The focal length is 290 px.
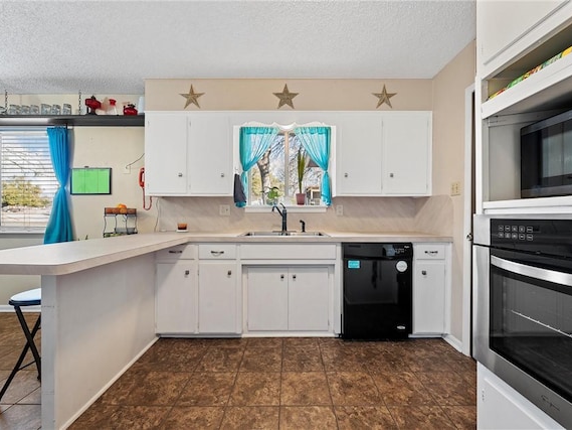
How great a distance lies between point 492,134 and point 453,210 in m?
1.61

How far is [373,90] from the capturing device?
9.97 feet

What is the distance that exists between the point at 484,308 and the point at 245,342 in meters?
1.96

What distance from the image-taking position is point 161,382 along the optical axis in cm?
196

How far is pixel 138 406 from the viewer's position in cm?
171

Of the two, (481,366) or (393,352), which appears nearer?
(481,366)

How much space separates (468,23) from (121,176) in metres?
3.69

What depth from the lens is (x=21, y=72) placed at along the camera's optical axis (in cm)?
294

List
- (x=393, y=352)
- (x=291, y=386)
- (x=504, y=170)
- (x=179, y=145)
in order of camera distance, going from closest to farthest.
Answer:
(x=504, y=170) < (x=291, y=386) < (x=393, y=352) < (x=179, y=145)

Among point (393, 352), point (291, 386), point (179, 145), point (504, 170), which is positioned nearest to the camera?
point (504, 170)

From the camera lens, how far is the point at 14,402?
1768 mm

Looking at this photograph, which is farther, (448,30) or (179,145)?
(179,145)

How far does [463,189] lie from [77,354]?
2938 millimetres

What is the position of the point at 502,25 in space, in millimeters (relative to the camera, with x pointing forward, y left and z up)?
(1077, -806, 705)

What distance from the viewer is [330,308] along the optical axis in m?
2.63

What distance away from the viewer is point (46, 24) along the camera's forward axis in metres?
2.21

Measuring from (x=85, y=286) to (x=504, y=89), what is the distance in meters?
2.32

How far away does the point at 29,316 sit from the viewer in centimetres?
321

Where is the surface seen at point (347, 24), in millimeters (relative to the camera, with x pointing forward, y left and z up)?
(2160, -458, 1417)

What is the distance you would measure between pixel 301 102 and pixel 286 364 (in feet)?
8.12

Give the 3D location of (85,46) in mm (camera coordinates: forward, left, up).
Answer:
(2486, 1709, 1435)

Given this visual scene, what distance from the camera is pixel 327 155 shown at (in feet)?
10.4

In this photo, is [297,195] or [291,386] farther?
[297,195]
